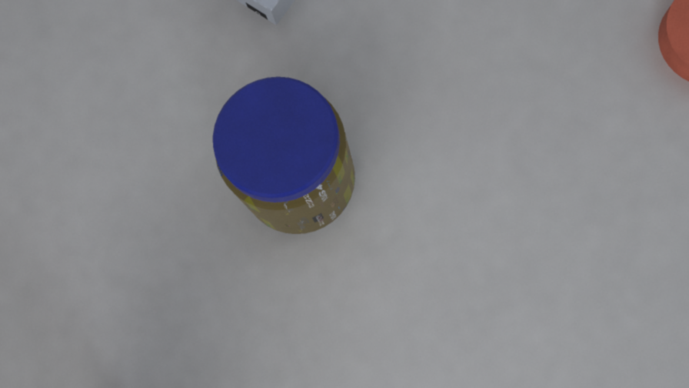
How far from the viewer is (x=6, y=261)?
559 millimetres

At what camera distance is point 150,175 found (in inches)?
22.23

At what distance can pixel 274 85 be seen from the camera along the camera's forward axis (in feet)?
1.51

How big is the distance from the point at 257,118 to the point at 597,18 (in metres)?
0.27

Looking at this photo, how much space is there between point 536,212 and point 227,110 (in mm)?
221

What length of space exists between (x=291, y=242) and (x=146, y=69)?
0.559 ft

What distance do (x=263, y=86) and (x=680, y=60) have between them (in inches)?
11.22

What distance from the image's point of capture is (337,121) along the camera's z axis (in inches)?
18.52

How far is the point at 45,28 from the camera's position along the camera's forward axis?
59.8 cm

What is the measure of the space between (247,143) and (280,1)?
0.15 meters

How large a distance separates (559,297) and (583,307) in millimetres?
16

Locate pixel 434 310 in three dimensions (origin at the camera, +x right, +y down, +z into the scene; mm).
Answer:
(60, 78, 527)

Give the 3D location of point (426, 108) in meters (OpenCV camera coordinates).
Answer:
(0.058, -0.061, 0.559)

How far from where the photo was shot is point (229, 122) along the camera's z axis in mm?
457

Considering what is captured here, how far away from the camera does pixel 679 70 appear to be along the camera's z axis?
1.785 ft

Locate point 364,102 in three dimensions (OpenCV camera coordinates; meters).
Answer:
(0.015, -0.065, 0.564)

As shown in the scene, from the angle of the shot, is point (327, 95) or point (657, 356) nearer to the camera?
point (657, 356)

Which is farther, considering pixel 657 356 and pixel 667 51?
pixel 667 51

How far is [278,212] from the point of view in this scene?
0.47 m

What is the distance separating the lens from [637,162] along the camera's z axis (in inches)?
21.19
